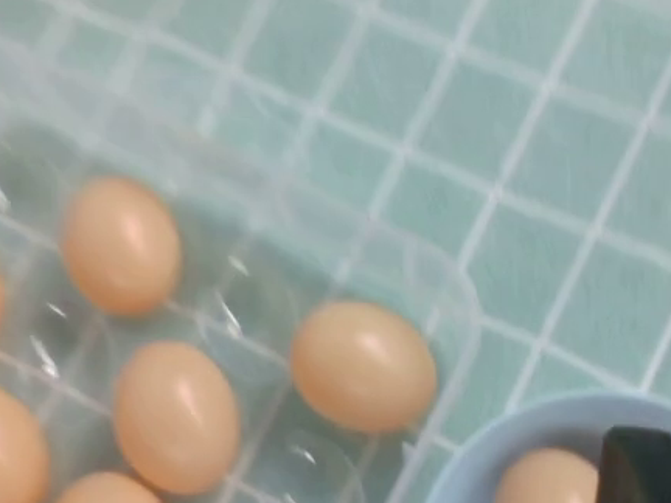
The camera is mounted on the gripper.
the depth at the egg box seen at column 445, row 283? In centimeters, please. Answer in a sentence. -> Measured from the camera, the egg box seen at column 445, row 283 is 34.6 cm away.
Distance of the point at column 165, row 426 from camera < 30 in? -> Yes
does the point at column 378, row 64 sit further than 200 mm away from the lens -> Yes
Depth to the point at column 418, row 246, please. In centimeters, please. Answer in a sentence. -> The z-distance from the camera to the point at column 418, row 246 is 35.0 cm.
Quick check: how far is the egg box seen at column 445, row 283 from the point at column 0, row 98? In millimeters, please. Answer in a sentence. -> The egg box seen at column 445, row 283 and the point at column 0, row 98 are 194 mm apart.
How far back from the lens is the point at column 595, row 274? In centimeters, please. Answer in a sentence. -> Looking through the camera, the point at column 595, row 274 is about 34.5 cm away.
